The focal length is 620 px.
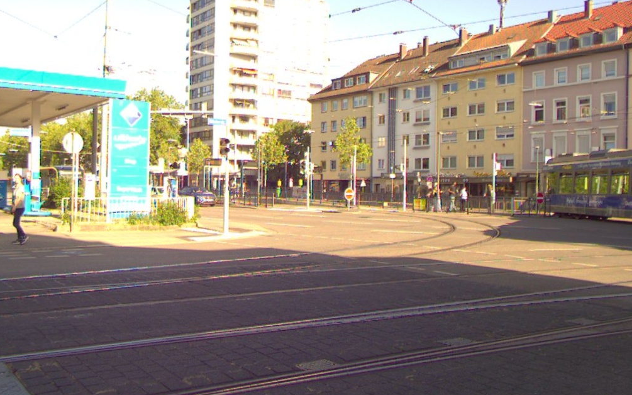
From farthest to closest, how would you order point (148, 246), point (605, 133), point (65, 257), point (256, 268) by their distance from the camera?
point (605, 133) > point (148, 246) > point (65, 257) > point (256, 268)

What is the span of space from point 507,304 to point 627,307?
1.34 meters

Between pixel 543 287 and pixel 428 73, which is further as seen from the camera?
pixel 428 73

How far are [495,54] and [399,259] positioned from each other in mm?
62711

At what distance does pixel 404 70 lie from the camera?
261 ft

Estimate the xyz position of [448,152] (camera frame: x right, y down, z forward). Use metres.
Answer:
(14.78, -5.03, 74.65)

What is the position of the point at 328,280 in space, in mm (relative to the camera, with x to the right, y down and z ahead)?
(144, 1116, 8917)

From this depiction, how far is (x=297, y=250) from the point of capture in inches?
506

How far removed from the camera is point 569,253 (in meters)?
13.9

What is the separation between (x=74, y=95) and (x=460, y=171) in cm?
5511

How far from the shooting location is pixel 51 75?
843 inches

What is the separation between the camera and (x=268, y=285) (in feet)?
27.3

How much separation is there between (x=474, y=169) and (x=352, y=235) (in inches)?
2159

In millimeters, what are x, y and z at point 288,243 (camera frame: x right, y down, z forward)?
(-664, 1015, 14275)

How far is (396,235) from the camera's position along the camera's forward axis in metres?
17.3

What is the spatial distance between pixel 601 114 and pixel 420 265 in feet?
185

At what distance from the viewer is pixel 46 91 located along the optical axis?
73.9 ft

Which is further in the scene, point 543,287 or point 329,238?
point 329,238

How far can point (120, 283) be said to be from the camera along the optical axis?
25.9 ft

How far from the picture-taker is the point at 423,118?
252 feet

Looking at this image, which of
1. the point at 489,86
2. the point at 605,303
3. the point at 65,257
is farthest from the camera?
the point at 489,86

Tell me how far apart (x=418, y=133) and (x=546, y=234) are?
5988 cm

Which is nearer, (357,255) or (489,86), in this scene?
(357,255)
